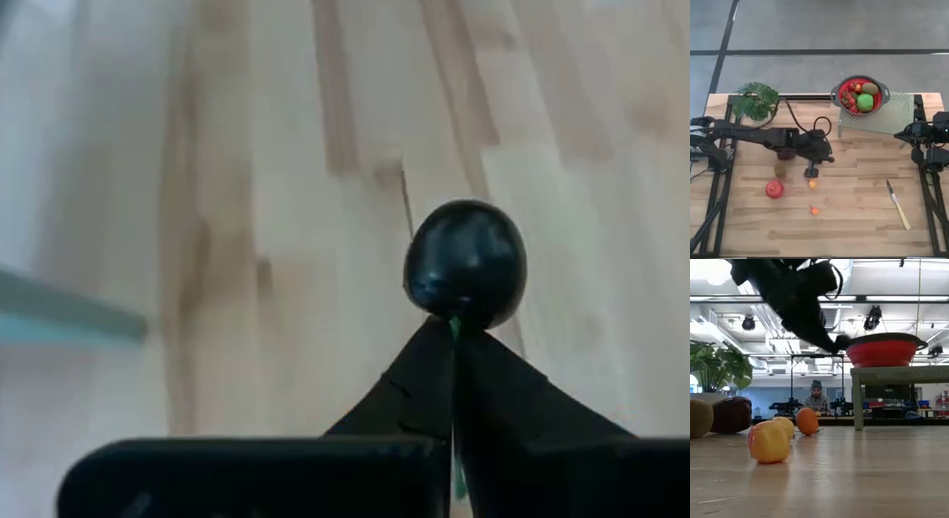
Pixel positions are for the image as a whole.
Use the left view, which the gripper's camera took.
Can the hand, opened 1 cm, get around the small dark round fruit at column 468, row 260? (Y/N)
N.
